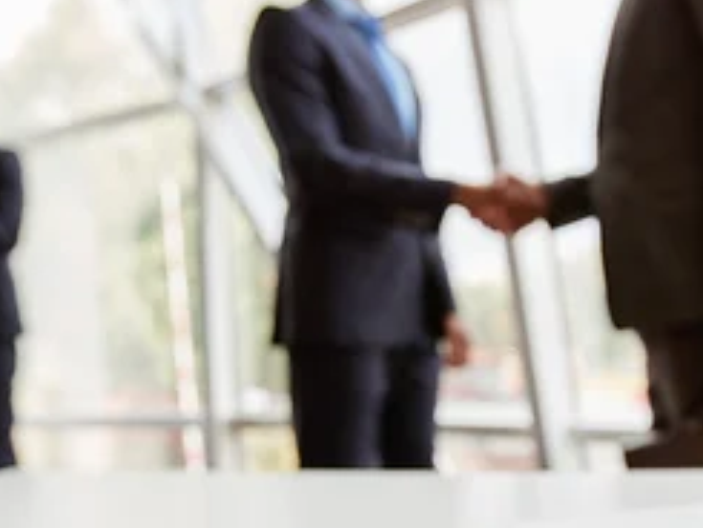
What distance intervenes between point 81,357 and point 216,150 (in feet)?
5.07

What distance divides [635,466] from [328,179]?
97 centimetres

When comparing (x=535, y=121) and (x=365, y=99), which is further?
(x=535, y=121)

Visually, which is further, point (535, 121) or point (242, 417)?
point (242, 417)

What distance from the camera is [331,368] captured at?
5.72ft

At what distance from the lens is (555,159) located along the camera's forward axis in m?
2.86

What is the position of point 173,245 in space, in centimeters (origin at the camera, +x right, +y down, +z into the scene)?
(-86, -8, 424)

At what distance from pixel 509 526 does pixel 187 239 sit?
3639 mm

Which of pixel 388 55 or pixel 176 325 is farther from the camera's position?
pixel 176 325

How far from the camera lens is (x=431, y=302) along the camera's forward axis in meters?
1.88

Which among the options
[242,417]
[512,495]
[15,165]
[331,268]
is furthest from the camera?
[242,417]

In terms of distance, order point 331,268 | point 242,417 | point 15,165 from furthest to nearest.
point 242,417 > point 15,165 > point 331,268

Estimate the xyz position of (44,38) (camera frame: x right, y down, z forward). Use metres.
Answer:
(-1.55, -1.13, 4.55)

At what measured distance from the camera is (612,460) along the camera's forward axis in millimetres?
2823

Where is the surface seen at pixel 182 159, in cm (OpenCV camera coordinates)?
(-78, -48, 409)

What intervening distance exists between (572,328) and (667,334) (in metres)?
1.54

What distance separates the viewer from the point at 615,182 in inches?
55.7

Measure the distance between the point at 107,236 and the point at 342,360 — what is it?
10.0 feet

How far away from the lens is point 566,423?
283 cm

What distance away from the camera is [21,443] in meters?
4.89

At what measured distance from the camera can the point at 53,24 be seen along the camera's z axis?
4513mm

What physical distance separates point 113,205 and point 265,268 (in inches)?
37.7

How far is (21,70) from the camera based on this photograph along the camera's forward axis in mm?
4646
